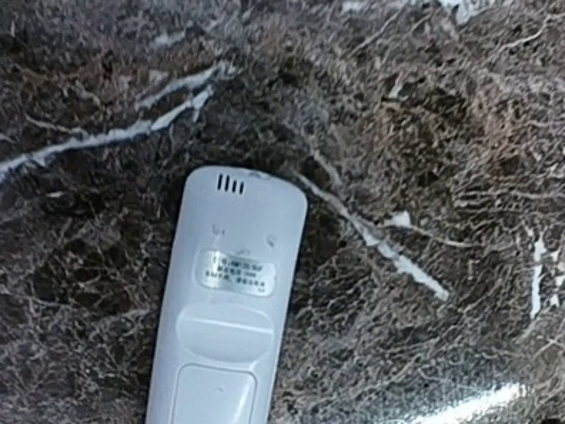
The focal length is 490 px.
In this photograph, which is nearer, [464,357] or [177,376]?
[177,376]

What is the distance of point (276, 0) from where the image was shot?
18.8 cm

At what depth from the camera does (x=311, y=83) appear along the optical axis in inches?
7.54

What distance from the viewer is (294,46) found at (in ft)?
0.623

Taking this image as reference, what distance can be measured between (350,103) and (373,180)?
3.3cm

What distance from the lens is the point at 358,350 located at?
196mm

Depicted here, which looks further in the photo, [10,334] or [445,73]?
[445,73]

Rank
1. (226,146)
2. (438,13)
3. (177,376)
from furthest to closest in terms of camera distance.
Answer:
(438,13)
(226,146)
(177,376)

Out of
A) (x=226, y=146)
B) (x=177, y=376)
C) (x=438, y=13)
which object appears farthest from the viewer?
(x=438, y=13)

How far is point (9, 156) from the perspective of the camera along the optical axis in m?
0.166

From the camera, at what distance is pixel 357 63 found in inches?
7.70

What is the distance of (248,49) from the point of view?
0.186 metres

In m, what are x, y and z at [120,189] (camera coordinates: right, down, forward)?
(-0.060, -0.008, 0.176)

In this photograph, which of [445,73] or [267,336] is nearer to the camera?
[267,336]

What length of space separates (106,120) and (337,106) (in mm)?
91

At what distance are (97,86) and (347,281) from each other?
124mm

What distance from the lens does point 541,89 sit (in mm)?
217

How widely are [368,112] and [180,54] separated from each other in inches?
3.13

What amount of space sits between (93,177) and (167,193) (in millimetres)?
29

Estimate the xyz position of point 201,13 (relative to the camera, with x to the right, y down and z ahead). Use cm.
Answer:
(-3.3, -7.8, 18.2)

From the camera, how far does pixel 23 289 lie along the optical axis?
168 millimetres

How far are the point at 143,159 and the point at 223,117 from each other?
3.4cm

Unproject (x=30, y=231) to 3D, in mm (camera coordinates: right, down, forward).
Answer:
(-95, 8, 169)
